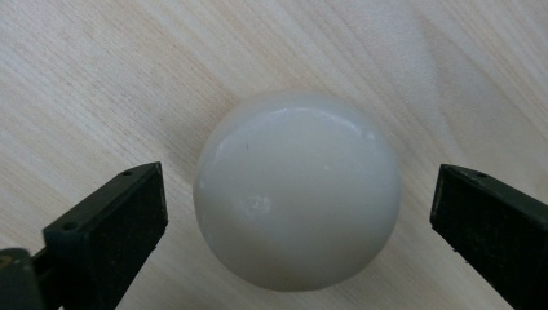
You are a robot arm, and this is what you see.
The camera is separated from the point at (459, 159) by 0.115 m.
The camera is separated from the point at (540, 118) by 0.113 m.
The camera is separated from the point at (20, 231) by 0.118 m.
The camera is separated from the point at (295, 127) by 0.077 m.
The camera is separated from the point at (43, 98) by 0.108 m.
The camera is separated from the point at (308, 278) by 0.088 m.
